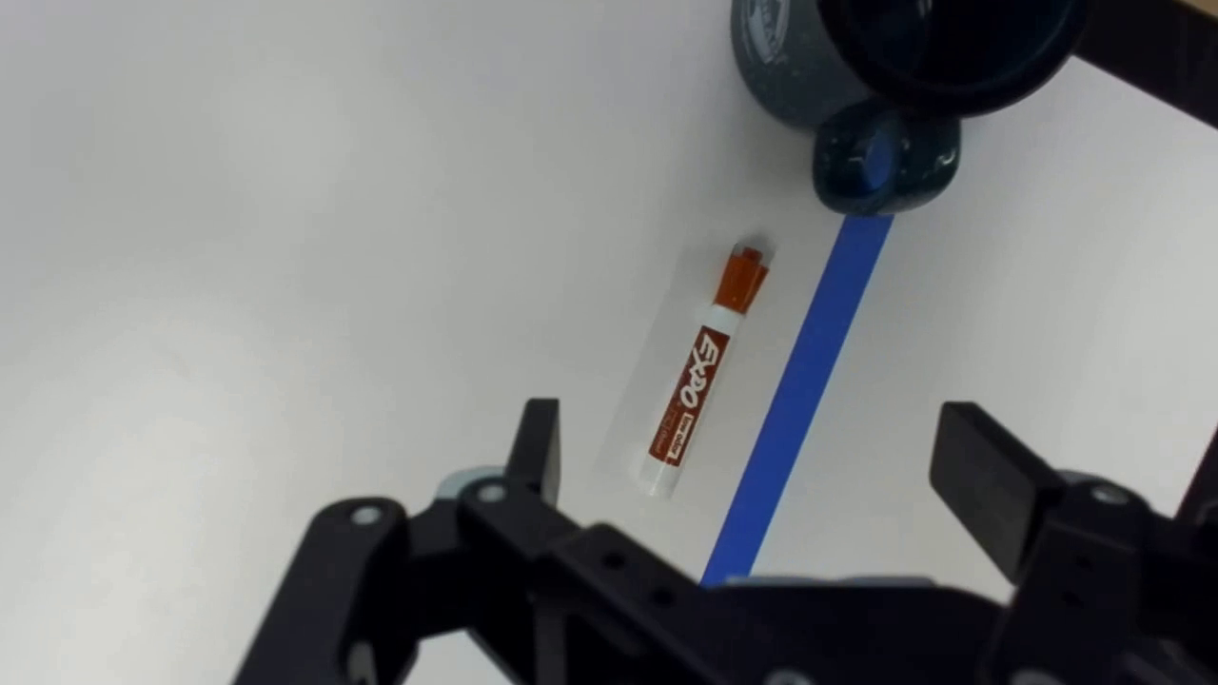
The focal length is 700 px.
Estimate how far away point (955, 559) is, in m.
0.38
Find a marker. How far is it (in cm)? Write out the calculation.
Location: (746, 272)
Endpoints: (650, 493), (754, 250)
Apparent size = sqrt((754 - 650)^2 + (493 - 250)^2) = 264 px
Real size: about 12.5 cm
Distance from the camera = focal length * real size / apparent size = 700 * 12.5 / 264 = 33.1 cm
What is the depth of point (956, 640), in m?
0.09
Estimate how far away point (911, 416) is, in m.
0.35
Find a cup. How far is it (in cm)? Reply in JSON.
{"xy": [869, 72], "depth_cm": 21.4}
